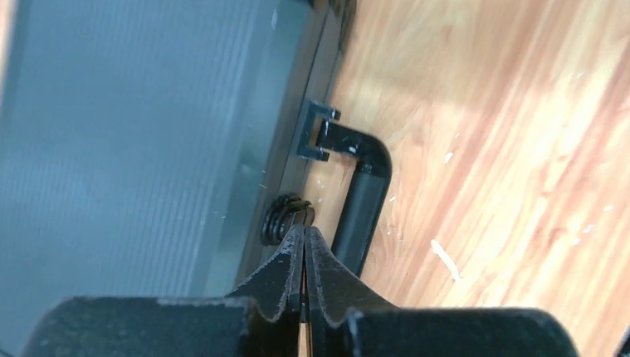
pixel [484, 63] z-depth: 23.9 centimetres
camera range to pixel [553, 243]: 22.8 centimetres
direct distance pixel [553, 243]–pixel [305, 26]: 20.1 centimetres
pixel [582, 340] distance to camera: 22.4 centimetres
